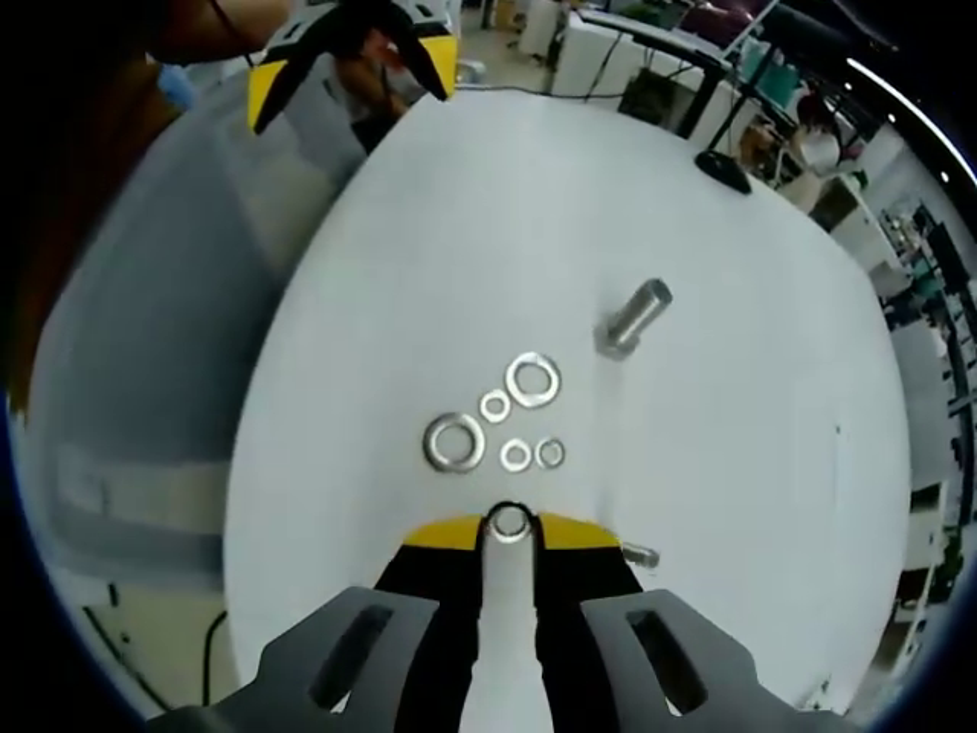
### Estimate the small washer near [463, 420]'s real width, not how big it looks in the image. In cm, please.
4 cm

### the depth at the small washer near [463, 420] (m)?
0.19 m

